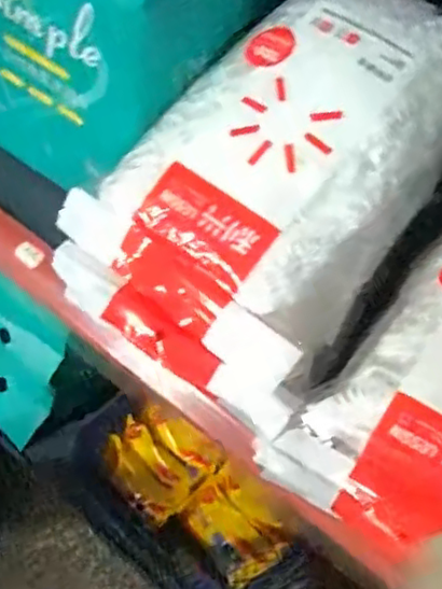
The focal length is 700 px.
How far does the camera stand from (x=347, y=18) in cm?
46.7

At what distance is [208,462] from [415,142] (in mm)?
440

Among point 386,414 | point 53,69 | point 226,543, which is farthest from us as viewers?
point 226,543

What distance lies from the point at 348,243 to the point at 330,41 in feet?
0.438

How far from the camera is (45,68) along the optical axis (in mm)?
519

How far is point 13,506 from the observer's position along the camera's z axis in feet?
2.616

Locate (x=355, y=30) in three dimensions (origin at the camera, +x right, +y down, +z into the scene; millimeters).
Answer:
(86, -170, 461)

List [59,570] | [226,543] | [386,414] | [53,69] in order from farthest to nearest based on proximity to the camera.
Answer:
[59,570], [226,543], [53,69], [386,414]

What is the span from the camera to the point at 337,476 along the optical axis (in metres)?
0.425

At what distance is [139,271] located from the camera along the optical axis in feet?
1.486

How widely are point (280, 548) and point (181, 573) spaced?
118 mm

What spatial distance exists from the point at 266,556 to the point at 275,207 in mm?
435

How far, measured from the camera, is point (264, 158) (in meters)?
0.443

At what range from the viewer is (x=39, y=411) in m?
0.858

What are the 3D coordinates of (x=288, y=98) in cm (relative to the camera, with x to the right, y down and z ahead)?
(4.2, -12.5, 45.2)

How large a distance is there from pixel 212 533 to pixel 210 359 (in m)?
0.362

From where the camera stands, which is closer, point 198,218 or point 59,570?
point 198,218

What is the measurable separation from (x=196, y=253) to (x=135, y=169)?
7.5 centimetres

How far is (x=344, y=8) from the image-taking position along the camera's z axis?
471 millimetres

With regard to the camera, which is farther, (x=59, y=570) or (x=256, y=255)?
(x=59, y=570)

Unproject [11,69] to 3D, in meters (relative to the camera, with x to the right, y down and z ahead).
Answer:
(-0.167, -0.179, 0.549)

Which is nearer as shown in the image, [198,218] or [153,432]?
[198,218]

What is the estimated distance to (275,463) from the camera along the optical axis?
1.439ft
